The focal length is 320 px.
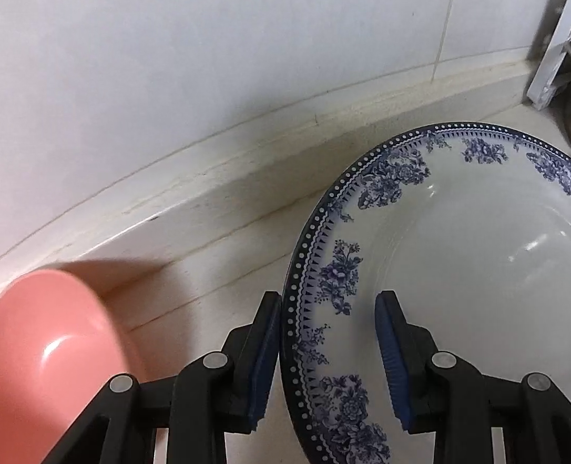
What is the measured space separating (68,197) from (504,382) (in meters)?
0.191

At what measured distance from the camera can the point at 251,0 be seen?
0.343 feet

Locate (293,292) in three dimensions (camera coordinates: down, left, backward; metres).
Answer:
(0.022, -0.003, -0.118)

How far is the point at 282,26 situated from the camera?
12.1 cm

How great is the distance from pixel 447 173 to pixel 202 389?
0.462ft

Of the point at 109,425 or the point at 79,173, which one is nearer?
the point at 109,425

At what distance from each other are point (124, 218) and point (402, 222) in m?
0.137

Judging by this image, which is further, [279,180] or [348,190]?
[279,180]

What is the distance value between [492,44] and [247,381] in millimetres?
267

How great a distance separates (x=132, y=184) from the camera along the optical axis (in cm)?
15.0

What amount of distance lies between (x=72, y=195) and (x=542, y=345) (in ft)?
0.779

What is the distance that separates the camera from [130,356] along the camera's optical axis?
0.115 m

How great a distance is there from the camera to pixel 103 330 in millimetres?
128

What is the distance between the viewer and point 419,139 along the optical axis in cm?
14.8

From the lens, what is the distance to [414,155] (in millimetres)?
145

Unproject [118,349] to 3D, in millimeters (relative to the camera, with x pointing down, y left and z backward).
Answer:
(48, 70, -113)

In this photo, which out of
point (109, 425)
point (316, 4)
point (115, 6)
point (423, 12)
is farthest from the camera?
point (423, 12)

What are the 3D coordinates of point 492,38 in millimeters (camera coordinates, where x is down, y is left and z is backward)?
(-147, -152, -174)

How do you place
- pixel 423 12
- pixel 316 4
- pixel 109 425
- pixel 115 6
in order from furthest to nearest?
1. pixel 423 12
2. pixel 316 4
3. pixel 115 6
4. pixel 109 425

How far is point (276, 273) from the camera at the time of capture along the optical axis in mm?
179

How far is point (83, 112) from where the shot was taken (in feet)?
0.360

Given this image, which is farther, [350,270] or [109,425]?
[350,270]

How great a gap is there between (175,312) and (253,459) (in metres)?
0.090
